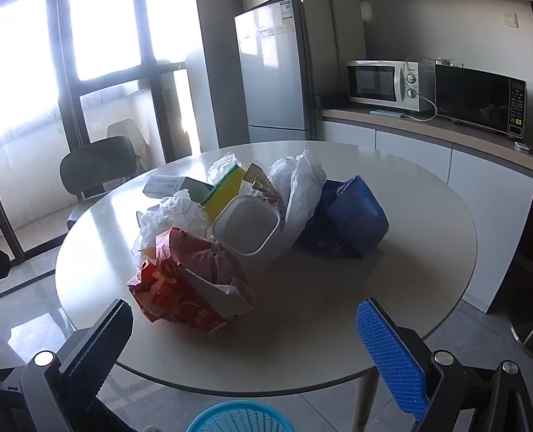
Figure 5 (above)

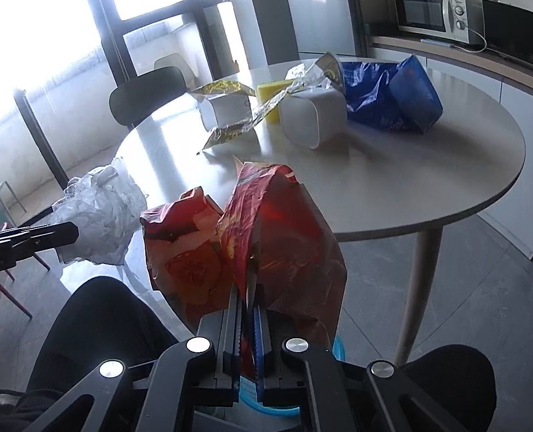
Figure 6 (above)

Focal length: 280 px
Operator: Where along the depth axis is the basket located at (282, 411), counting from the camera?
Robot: 1.7 ft
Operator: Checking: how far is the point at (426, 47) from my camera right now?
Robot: 3.2 ft
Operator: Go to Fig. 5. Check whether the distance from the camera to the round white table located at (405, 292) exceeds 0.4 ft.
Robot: yes
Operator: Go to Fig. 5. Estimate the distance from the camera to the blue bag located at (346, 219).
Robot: 1.1 ft
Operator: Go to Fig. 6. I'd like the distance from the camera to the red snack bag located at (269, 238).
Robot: 0.4 ft
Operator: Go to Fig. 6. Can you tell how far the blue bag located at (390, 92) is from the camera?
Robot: 1.0 ft
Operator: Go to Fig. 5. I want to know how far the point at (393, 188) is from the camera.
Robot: 1.7 ft
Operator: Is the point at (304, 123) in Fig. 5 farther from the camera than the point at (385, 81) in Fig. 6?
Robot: yes
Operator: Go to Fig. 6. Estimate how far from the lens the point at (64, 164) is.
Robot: 7.4 ft
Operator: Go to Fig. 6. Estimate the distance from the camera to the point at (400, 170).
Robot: 0.8 ft
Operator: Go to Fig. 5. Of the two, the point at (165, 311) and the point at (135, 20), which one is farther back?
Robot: the point at (135, 20)
